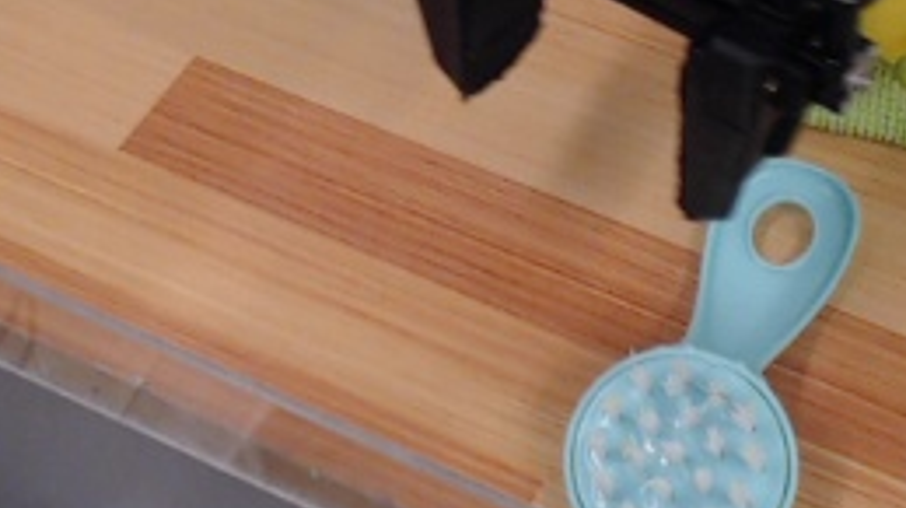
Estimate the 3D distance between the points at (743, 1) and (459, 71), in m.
0.074
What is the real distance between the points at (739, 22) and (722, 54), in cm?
0.6
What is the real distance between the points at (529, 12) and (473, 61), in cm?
1.8
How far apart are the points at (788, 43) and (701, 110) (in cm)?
2.1
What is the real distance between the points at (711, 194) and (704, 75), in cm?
3.1
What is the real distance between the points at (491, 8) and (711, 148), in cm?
5.9
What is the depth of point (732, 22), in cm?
35.9
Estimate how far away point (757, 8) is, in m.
0.359
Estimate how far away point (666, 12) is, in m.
0.376
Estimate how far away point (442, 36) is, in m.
0.411
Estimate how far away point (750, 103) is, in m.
0.361
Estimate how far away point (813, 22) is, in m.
0.363
